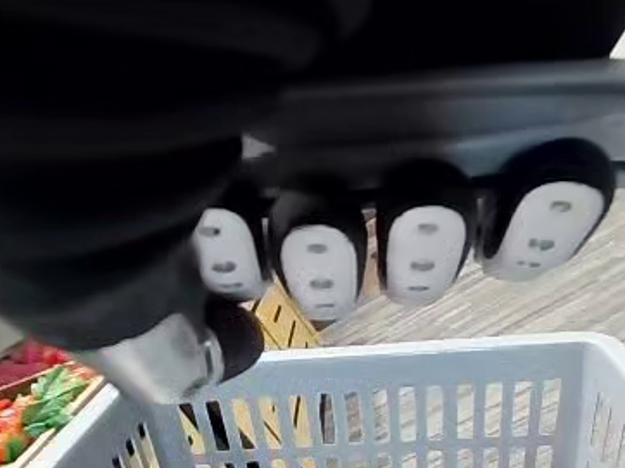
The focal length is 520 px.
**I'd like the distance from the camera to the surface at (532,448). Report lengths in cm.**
26.5 centimetres

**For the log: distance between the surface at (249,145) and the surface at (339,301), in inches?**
1.3 inches

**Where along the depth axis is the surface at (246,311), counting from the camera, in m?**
0.107 metres

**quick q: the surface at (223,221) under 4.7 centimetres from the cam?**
no

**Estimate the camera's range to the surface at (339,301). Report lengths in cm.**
9.9 centimetres

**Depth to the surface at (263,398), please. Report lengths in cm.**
29.9 centimetres

